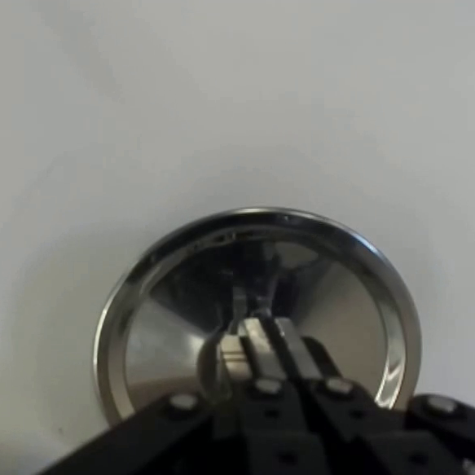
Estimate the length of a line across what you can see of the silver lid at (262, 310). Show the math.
Real size ≈ 9.7 cm
Opposite edges: (100, 319), (413, 303)
Size in the image = √((413 − 100)² + (319 − 303)²) = 313 px
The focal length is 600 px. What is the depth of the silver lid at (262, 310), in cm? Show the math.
Distance from the camera = focal length × real size ÷ size in the image = 600 × 9.7 ÷ 313 = 18.6 cm
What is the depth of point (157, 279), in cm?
18.9
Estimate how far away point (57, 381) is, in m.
0.224
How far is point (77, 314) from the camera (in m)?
0.221
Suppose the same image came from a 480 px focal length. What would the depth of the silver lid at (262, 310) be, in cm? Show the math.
Distance from the camera = focal length × real size ÷ size in the image = 480 × 9.7 ÷ 313 = 14.9 cm
